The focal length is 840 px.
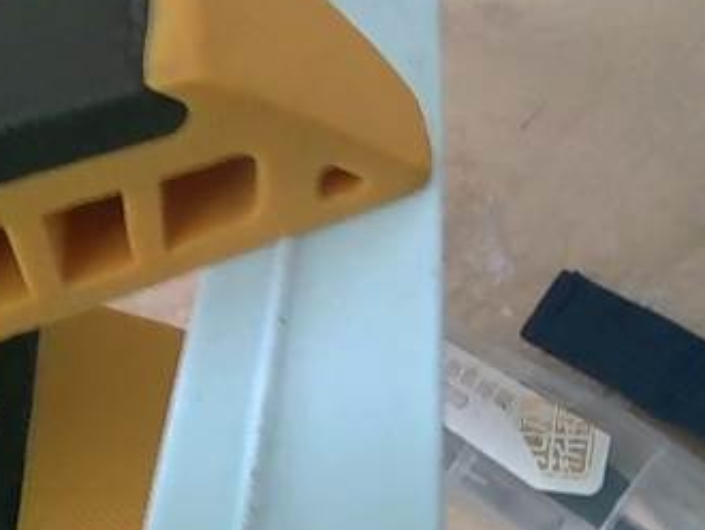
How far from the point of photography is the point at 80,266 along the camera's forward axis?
7.5cm

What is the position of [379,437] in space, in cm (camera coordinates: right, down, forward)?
(0.2, 1.6, 7.7)

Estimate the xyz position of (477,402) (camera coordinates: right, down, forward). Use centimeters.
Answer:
(3.5, 4.0, 24.7)

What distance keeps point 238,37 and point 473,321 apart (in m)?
0.218

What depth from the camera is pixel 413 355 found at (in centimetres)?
8.1

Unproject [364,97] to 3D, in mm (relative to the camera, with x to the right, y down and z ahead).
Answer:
(1, -17, 86)

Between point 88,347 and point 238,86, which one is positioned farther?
point 88,347

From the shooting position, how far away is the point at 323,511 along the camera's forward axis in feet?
0.239

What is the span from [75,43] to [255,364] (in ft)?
0.109

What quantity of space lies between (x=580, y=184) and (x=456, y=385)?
8.0 centimetres

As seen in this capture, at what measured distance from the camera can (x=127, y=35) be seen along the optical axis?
70mm

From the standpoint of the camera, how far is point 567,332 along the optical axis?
25.9cm

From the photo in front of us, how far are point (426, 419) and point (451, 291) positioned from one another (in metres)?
0.216

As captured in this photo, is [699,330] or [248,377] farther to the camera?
[699,330]

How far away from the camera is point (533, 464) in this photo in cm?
23.0

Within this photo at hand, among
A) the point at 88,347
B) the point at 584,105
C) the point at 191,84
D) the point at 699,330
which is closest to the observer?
the point at 191,84

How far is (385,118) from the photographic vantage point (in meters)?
0.088

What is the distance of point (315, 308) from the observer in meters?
0.083

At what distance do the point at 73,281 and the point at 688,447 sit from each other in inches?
7.63

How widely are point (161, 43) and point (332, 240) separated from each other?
0.028 metres

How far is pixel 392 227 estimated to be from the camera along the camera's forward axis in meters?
0.089

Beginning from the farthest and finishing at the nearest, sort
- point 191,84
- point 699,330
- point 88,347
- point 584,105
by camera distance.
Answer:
point 584,105 > point 699,330 > point 88,347 > point 191,84

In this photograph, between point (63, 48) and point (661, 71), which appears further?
point (661, 71)
